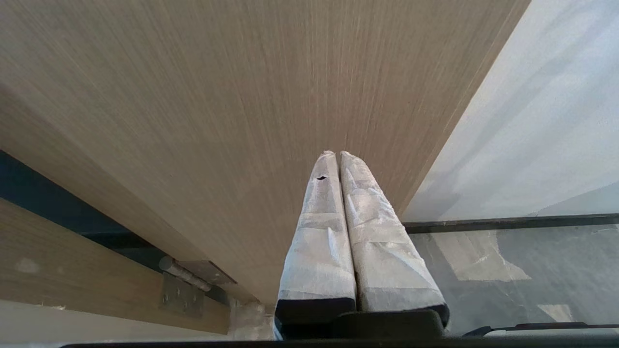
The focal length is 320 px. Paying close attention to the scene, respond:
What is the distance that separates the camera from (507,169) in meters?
0.525

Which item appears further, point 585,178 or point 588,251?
point 588,251

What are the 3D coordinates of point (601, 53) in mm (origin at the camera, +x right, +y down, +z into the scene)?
(294, -126, 317)

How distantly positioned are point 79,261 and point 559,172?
2.254 feet

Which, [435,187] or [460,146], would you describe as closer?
[460,146]

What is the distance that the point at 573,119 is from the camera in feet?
1.342

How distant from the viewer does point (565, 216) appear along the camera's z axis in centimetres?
75.1

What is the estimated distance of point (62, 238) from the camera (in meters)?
0.248

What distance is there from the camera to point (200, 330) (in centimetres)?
52.1

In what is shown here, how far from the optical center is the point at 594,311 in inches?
25.73

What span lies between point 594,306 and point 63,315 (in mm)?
907

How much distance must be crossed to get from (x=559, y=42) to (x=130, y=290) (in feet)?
1.640

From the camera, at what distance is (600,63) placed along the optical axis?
1.076 ft

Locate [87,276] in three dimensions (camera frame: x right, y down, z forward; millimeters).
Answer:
(-193, 85, 273)

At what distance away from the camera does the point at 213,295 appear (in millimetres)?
584

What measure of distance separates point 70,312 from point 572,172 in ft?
2.362

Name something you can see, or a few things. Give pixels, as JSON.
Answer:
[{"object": "wood-grain door", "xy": [241, 96]}]

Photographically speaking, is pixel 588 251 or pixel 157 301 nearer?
pixel 157 301
